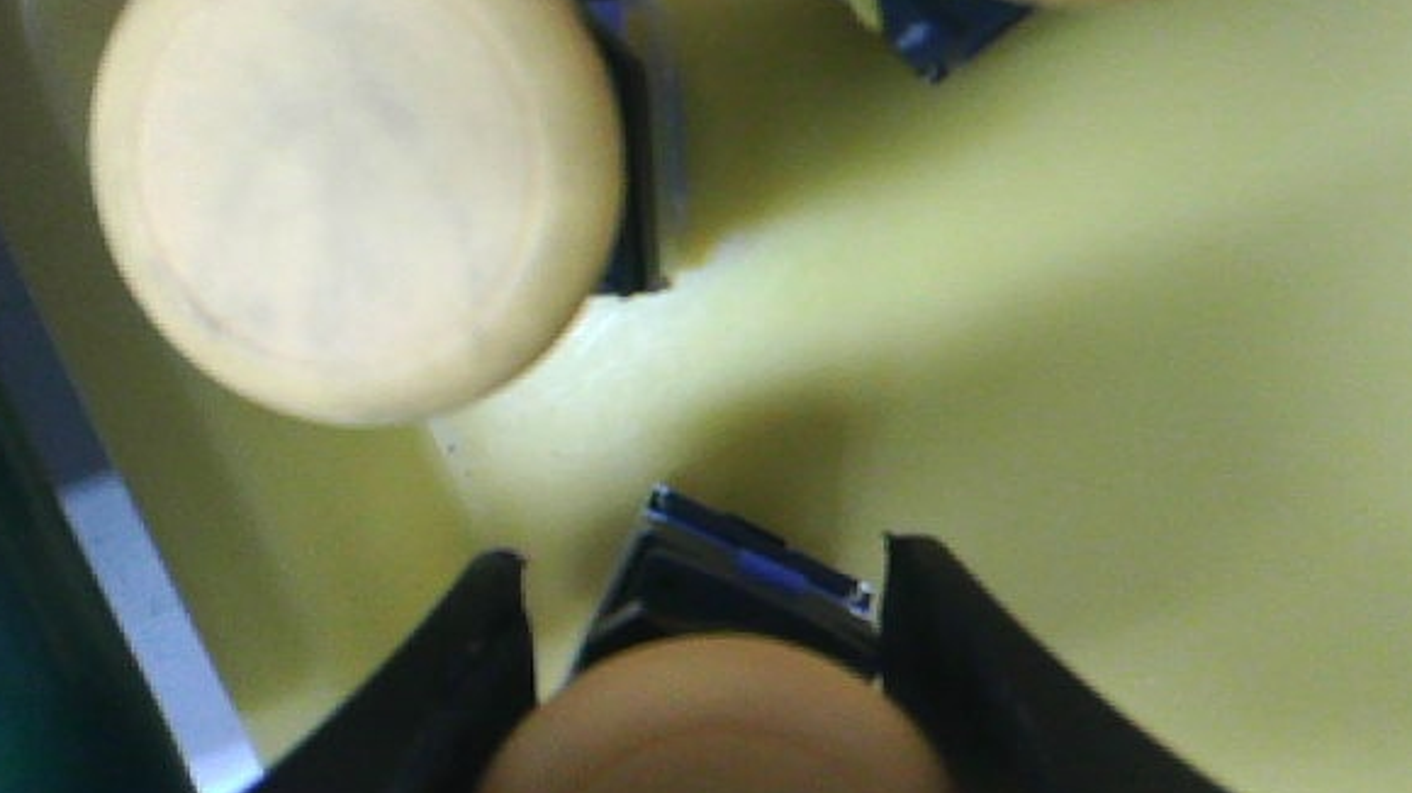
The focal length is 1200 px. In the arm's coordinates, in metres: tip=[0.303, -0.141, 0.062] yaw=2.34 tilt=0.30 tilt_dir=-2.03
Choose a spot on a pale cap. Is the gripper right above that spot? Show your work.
Pale cap: at (356, 147)
Where the gripper would land: (728, 641)
Gap right in the image ≈ -0.022 m
Gap up in the image ≈ 0.046 m
Image right, in the arm's axes = (cos(yaw), sin(yaw)) = (cos(2.34), sin(2.34)) = (-0.696, 0.718)
Image up, in the arm's axes = (-sin(yaw), cos(yaw)) = (-0.718, -0.696)
Move = gap right * image right + gap up * image up = -0.022 * (-0.696, 0.718) + 0.046 * (-0.718, -0.696) = (-0.018, -0.048) m
Goal = tip + move = (0.303, -0.141) + (-0.018, -0.048) = (0.285, -0.189) m
Length of the move = sqrt((-0.018)^2 + (-0.048)^2) = 0.051 m
Lined up (within 0.02 m)? 0.051 >= 0.02, so no
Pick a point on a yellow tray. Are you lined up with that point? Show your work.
Yellow tray: at (1191, 387)
Where the gripper would land: (728, 641)
Gap right in the image ≈ 0.056 m
Gap up in the image ≈ 0.016 m
Image right, in the arm's axes = (cos(yaw), sin(yaw)) = (cos(2.34), sin(2.34)) = (-0.696, 0.718)
Image up, in the arm's axes = (-sin(yaw), cos(yaw)) = (-0.718, -0.696)
Move = gap right * image right + gap up * image up = 0.056 * (-0.696, 0.718) + 0.016 * (-0.718, -0.696) = (-0.050, 0.029) m
Goal = tip + move = (0.303, -0.141) + (-0.050, 0.029) = (0.253, -0.112) m
Length of the move = sqrt((-0.050)^2 + 0.029^2) = 0.058 m
Lined up (within 0.02 m)? 0.058 >= 0.02, so no
